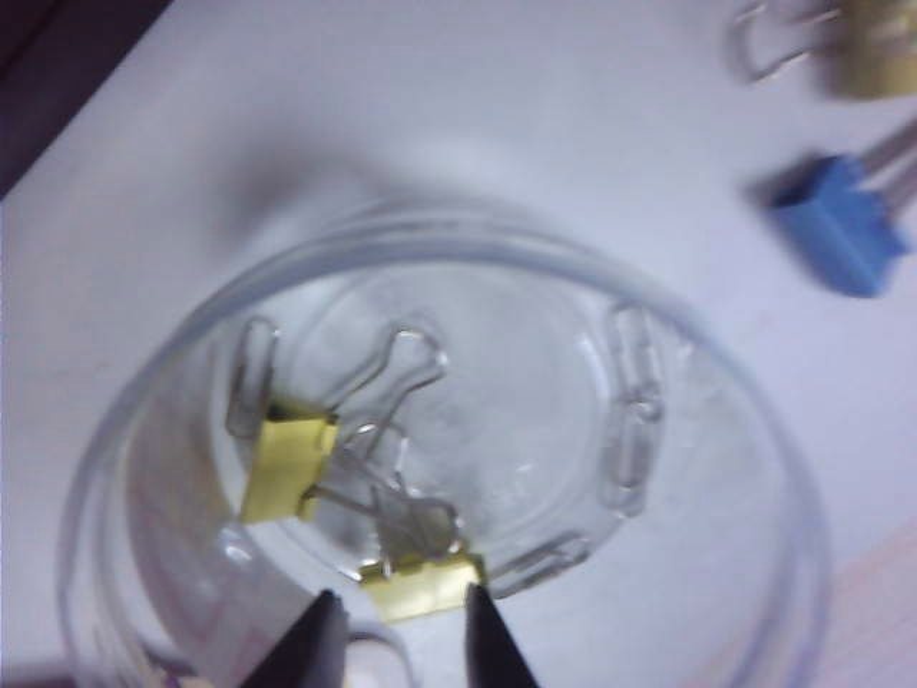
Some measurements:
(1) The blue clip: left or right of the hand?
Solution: right
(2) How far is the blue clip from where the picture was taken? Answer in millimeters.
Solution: 127
